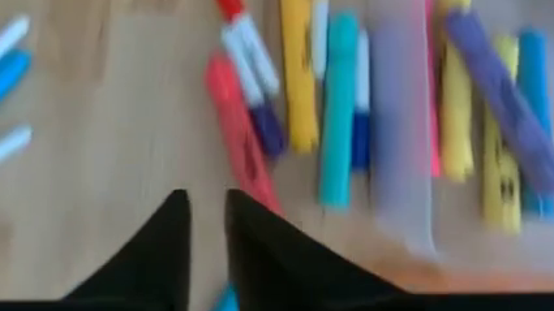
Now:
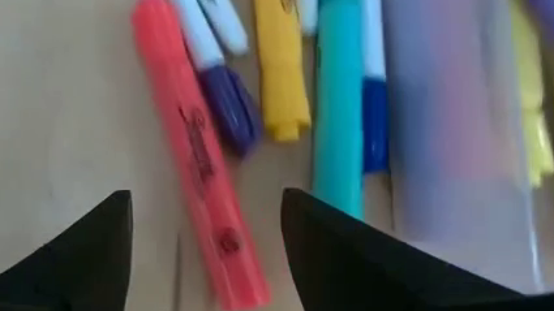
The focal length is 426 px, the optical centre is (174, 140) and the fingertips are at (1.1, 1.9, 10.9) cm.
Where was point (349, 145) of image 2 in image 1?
[342, 157]
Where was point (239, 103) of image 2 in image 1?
[274, 130]
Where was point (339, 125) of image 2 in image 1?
[336, 145]
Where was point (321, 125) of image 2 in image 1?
[324, 144]
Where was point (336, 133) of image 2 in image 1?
[334, 150]
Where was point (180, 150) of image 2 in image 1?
[236, 161]
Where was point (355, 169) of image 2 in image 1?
[345, 172]
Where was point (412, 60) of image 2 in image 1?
[387, 99]
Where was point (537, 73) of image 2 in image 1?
[469, 111]
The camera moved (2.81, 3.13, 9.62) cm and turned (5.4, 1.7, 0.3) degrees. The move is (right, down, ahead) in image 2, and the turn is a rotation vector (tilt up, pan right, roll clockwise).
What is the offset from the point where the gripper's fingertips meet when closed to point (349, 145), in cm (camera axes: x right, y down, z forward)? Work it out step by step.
Match in image 1: (342, 157)
Lens distortion: small
Corrected for the turn = (342, 157) rotated by (-5.4, -1.7, -0.3) degrees = (329, 196)
Shift in y = 196 - 145 = 51 px
Pixels from centre = 196 - 140 = 56 px
Depth = (focal length · move down - pixels from centre · move ahead) / shift = (426 · 3.13 - 56 · 9.62) / 51 = (1333.38 - 538.72) / 51 = 794.66 / 51 = 15.6 cm
Right of the camera = (x - centre x) · depth / focal length = (349 - 174) · 15.6 / 426 = 6.4 cm
Down from the camera = (y - centre y) · depth / focal length = (145 - 140) · 15.6 / 426 = 0.2 cm
Offset = (right, down, depth) - fingertips = (6.4, 0.2, 15.6) - (1.1, 1.9, 10.9) = (5.3, -1.7, 4.7) cm
Would the fingertips close on that exact spot? no
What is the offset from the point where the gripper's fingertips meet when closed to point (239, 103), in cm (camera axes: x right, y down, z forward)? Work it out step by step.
Match in image 1: (274, 130)
Lens distortion: small
Corrected for the turn = (274, 130) rotated by (-5.4, -1.7, -0.3) degrees = (261, 170)
Shift in y = 170 - 103 = 67 px
Pixels from centre = 170 - 140 = 30 px
Depth = (focal length · move down - pixels from centre · move ahead) / shift = (426 · 3.13 - 30 · 9.62) / 67 = (1333.38 - 288.6) / 67 = 1044.78 / 67 = 15.6 cm
Right of the camera = (x - centre x) · depth / focal length = (239 - 174) · 15.6 / 426 = 2.4 cm
Down from the camera = (y - centre y) · depth / focal length = (103 - 140) · 15.6 / 426 = -1.4 cm
Offset = (right, down, depth) - fingertips = (2.4, -1.4, 15.6) - (1.1, 1.9, 10.9) = (1.3, -3.3, 4.7) cm
Would the fingertips close on that exact spot? no
